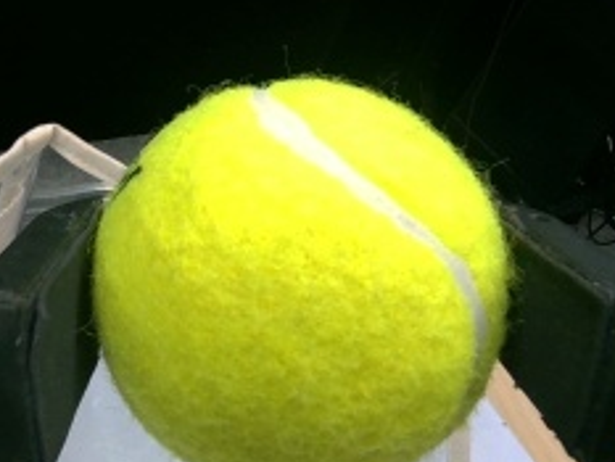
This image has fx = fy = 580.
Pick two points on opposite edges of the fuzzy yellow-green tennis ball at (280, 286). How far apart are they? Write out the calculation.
Physical size ~ 5.9 cm
Endpoints: (93, 286), (505, 286)
Size in the image = 505 - 93 = 412 px
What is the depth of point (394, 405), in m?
0.071
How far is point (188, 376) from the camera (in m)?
0.074
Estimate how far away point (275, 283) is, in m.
0.068
